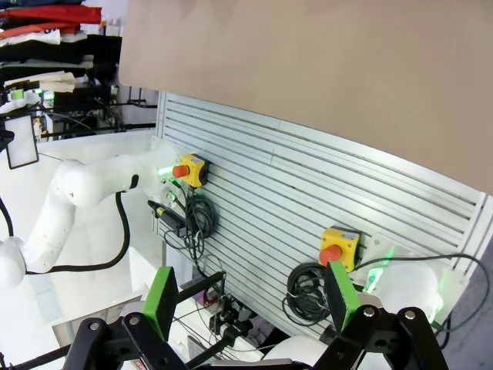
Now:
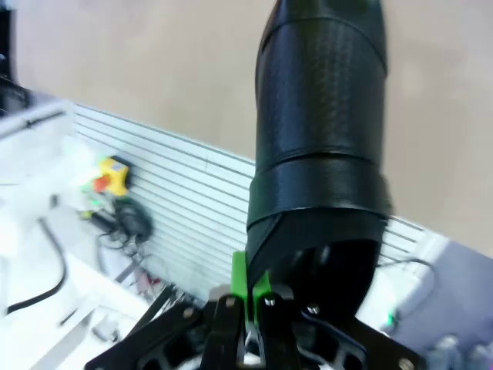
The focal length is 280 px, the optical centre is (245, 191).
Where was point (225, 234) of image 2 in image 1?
[282, 229]
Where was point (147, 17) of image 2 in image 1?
[233, 23]
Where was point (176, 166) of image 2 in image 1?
[247, 162]
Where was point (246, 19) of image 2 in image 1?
[300, 18]
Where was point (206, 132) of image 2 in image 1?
[270, 105]
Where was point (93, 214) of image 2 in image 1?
[165, 212]
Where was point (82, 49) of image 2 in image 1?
[181, 50]
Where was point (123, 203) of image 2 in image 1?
[195, 197]
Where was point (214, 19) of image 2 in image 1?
[279, 21]
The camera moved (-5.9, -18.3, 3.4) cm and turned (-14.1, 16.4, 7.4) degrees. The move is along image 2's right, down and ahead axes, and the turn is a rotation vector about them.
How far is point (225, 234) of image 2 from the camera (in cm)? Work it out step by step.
In image 1: (282, 229)
Lens distortion: small
Corrected for the turn = (282, 229) rotated by (14.1, -16.4, -7.4) degrees = (201, 160)
Parallax in y = 160 - 234 = -74 px
Pixels from centre = 160 - 191 = -31 px
Depth = (focal length * move down - pixels from centre * move ahead) / parallax = (280 * (-18.3) - (-31) * 3.4) / (-74) = (-5124 - (-105.4)) / (-74) = -5018.6 / (-74) = 67.8 cm
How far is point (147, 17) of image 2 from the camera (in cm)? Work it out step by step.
In image 1: (233, 23)
Lens distortion: too large to triangulate
Estimated depth ~ 34.2 cm
